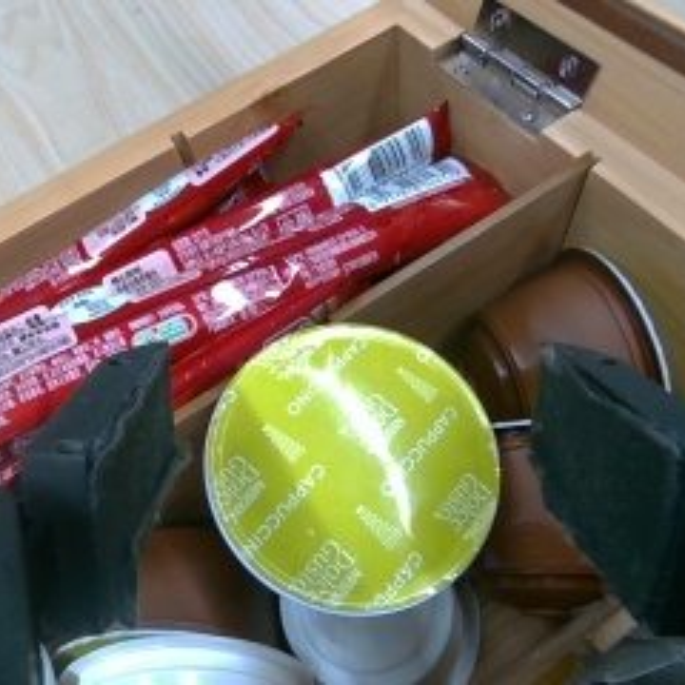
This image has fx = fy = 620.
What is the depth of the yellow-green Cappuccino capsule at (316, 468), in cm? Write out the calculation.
Physical size ~ 5.2 cm
Edge pixels: (206, 468), (498, 468)
Size in the image = 498 - 206 = 292 px
Distance = focal length * physical size / size in the image = 620 * 5.2 / 292 = 11.0 cm
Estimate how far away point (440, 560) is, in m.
0.105
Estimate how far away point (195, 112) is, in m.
0.162
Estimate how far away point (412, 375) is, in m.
0.119
